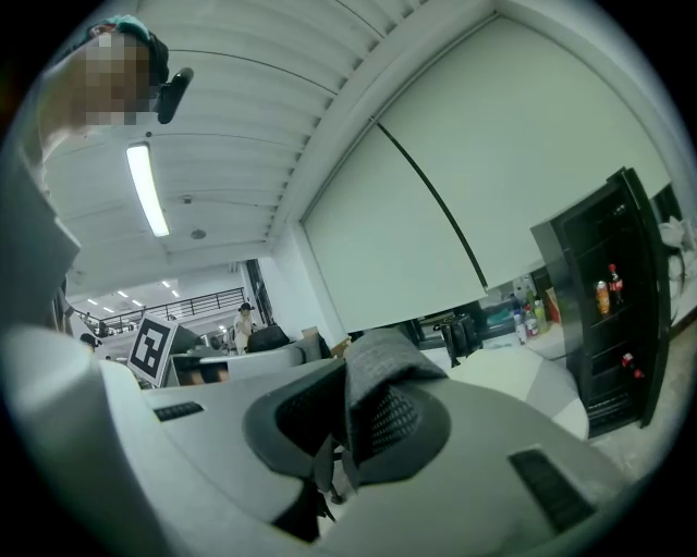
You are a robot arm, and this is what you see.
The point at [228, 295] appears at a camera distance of 6.230 metres.
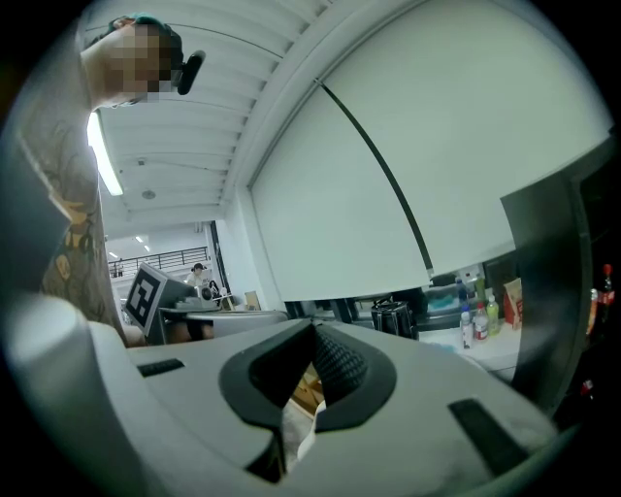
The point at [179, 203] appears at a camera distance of 2.115 metres.
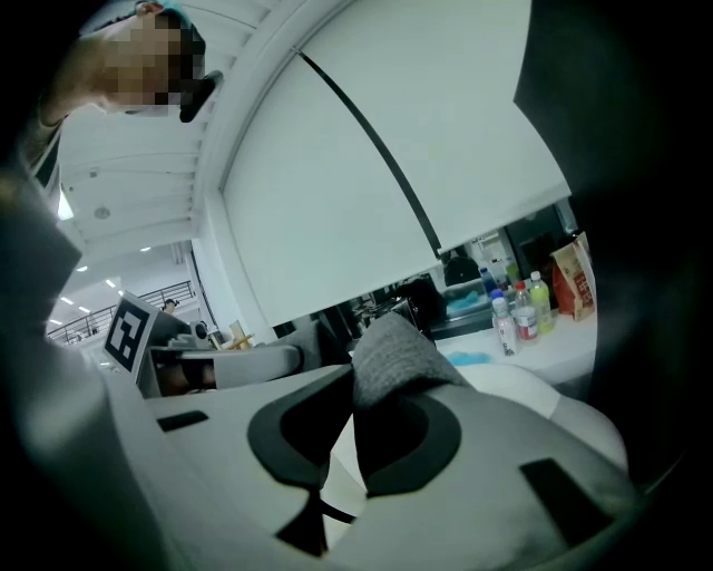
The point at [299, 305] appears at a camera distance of 1.153 metres.
